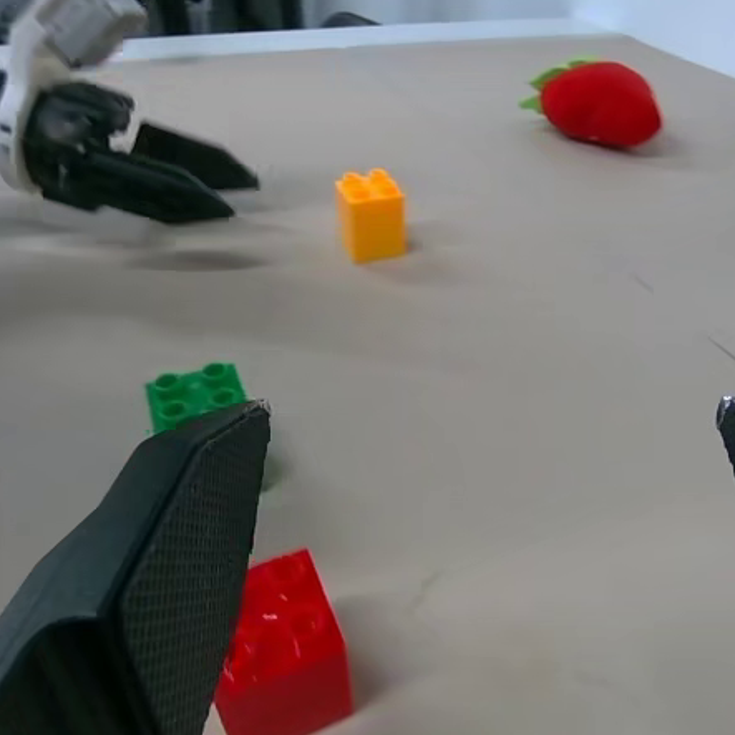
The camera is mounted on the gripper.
Rotate the picture so its right edge becomes the top. Is the green cube near column 178, row 399 now above or below the orange-yellow cube near column 369, row 199?
below
To put the green cube near column 178, row 399 at the image centre by turning the camera, should the camera turn right or left?
left
In a nearest-first ordering of the orange-yellow cube near column 369, row 199 and the red cube near column 284, row 677 by distance from the camera, would placing the red cube near column 284, row 677 second be wrong or correct?
wrong
If the green cube near column 178, row 399 is ranked as less distant from the camera than the orange-yellow cube near column 369, row 199, is that ranking wrong or correct?
correct
